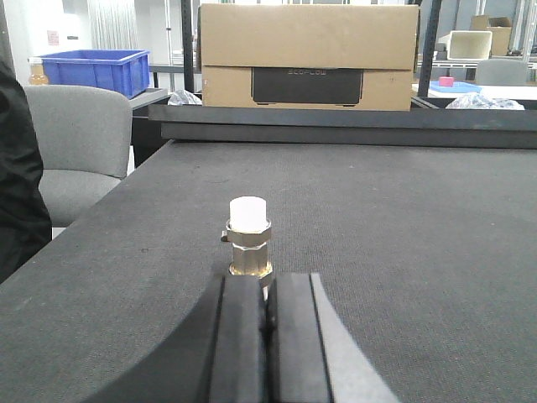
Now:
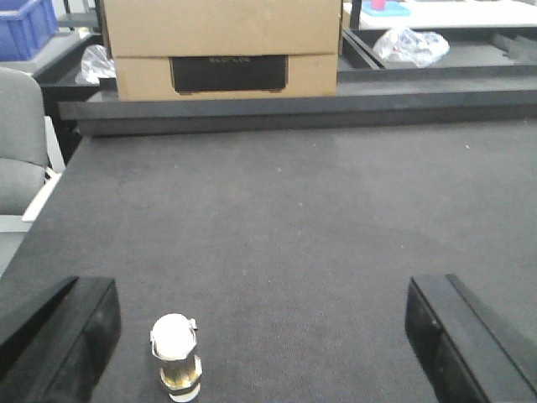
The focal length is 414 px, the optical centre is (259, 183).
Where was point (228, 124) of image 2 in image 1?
[300, 135]
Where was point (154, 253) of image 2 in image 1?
[224, 209]
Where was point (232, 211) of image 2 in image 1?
[303, 189]
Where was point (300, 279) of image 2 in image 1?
[377, 236]
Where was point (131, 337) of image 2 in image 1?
[197, 259]
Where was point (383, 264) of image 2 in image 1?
[471, 233]
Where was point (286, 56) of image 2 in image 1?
[361, 71]
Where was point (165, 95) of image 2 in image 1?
[244, 104]
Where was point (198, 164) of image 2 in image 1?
[270, 160]
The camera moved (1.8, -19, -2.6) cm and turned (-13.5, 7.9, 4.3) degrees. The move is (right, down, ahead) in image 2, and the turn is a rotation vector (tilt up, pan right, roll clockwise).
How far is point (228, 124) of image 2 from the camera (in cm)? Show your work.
Match in image 1: (300, 135)
Lens distortion: small
With the camera's turn undone = (300, 135) rotated by (13.5, -7.9, -4.3) degrees = (236, 31)
Shift in y = 31 − 124 = -93 px
Pixels from centre = 31 − 183 = -152 px
Depth = (focal length × move down − pixels from centre × move ahead) / shift = (414 × (-19) − (-152) × (-2.6)) / (-93) = (-7866 − 395.2) / (-93) = -8261.2 / (-93) = 88.8 cm
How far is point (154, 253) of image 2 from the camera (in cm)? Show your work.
Match in image 1: (224, 209)
Lens distortion: small
With the camera's turn undone = (224, 209) rotated by (13.5, -7.9, -4.3) degrees = (163, 115)
Shift in y = 115 − 253 = -138 px
Pixels from centre = 115 − 183 = -68 px
Depth = (focal length × move down − pixels from centre × move ahead) / shift = (414 × (-19) − (-68) × (-2.6)) / (-138) = (-7866 − 176.8) / (-138) = -8042.8 / (-138) = 58.3 cm
